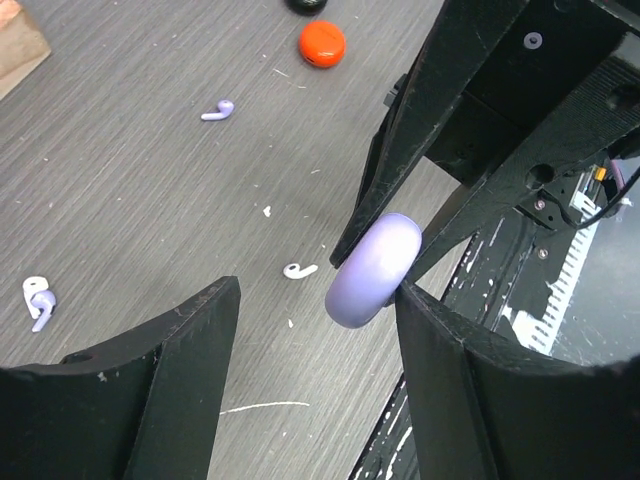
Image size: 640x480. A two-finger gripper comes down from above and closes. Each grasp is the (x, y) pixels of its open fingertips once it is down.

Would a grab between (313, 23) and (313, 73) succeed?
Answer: Yes

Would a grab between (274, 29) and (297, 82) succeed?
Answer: No

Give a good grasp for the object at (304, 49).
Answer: [[289, 37], [351, 61]]

